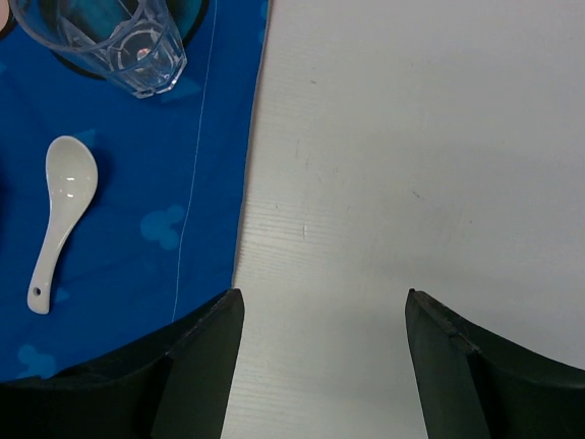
- How far is the spoon seen at (60, 209) from my fingertips? Tell me briefly.
- The spoon seen at (60, 209) sits 26.1 cm from the gripper's fingertips.
